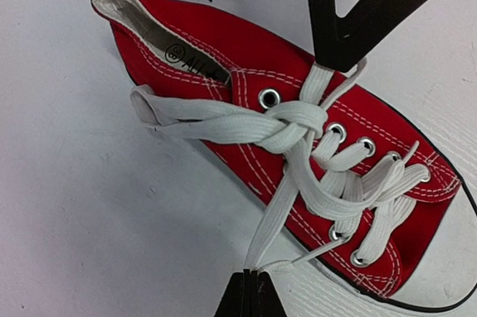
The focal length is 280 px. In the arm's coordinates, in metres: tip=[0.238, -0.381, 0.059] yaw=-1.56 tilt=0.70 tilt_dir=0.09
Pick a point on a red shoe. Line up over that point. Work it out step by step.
Red shoe: at (377, 205)
Spot straight below the gripper: (261, 254)
Gap right in the image ≈ 0.049 m
Gap up in the image ≈ 0.026 m
Image right, in the arm's axes = (cos(yaw), sin(yaw)) = (cos(-1.56), sin(-1.56)) = (0.011, -1.000)
Image up, in the arm's axes = (-sin(yaw), cos(yaw)) = (1.000, 0.011)
Move = gap right · image right + gap up · image up = 0.049 · (0.011, -1.000) + 0.026 · (1.000, 0.011) = (0.027, -0.049) m
Goal = tip + move = (0.238, -0.381) + (0.027, -0.049) = (0.265, -0.430) m
Distance to move = √(0.027² + (-0.049)²) = 0.056 m
Lined up before the move (within 0.02 m)? 0.056 ≥ 0.02, so no
